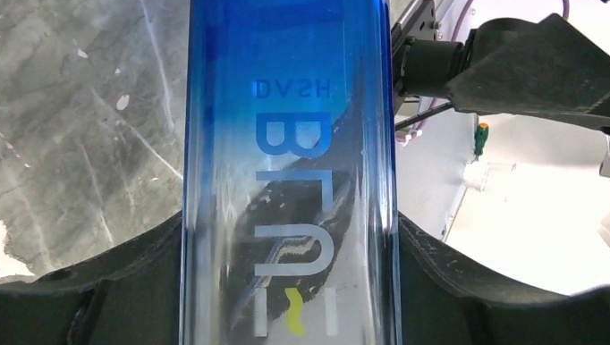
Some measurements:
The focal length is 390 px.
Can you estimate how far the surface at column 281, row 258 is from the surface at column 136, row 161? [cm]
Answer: approx. 13.7 centimeters
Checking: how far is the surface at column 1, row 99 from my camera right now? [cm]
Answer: approx. 15.4 centimeters
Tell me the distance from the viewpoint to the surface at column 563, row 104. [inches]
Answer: approx. 7.0 inches
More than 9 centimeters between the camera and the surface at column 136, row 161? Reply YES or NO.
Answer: YES
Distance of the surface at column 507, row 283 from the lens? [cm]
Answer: approx. 7.2 centimeters
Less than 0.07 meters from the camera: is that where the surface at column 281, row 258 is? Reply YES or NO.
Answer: NO
